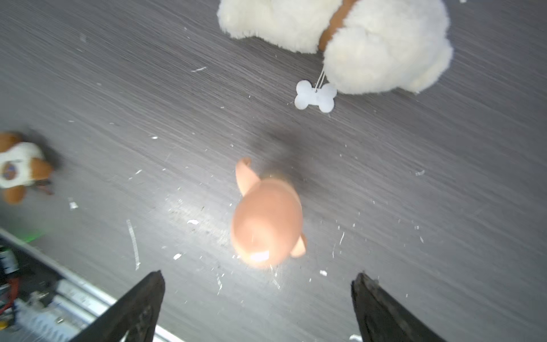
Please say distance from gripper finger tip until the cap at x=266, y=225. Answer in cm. 5.0 centimetres
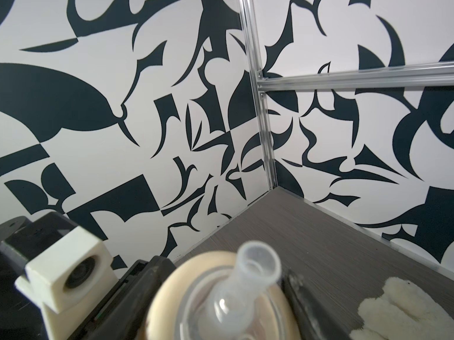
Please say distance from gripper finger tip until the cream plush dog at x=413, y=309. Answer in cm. 40.2 centimetres
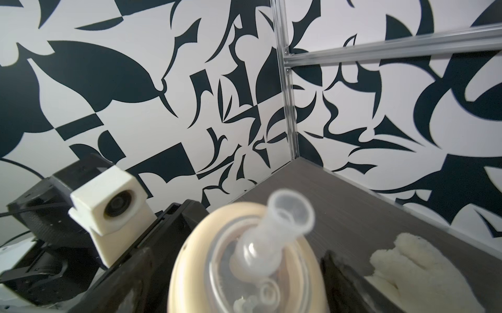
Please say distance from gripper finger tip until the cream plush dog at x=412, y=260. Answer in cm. 40.0 centimetres
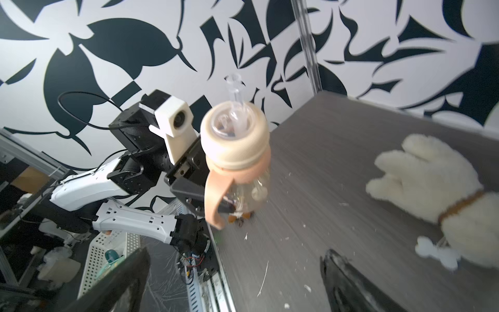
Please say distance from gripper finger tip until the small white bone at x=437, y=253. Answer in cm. 44.8 centimetres
